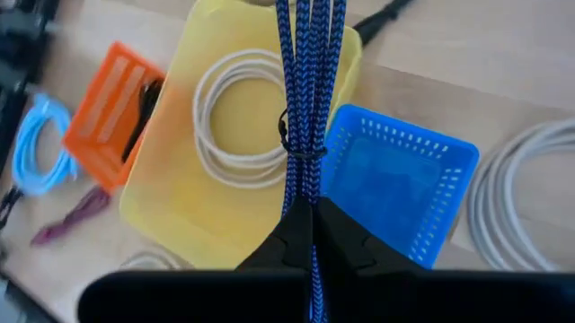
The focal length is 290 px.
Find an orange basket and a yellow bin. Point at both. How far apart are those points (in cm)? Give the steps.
Orange basket: at (111, 103), depth ≈ 38.6 cm
Yellow bin: at (171, 192), depth ≈ 36.9 cm
Gap across the image ≈ 14.5 cm
Depth gap = 38.6 − 36.9 = 1.7 cm
Total distance = √(gap across the image² + depth gap²) = √(14.5² + 1.7²) = 14.6 cm
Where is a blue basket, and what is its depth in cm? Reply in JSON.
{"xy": [395, 192], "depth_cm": 28.1}
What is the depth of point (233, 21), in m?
0.321
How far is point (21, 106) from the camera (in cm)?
48.7
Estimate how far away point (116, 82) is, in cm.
37.6
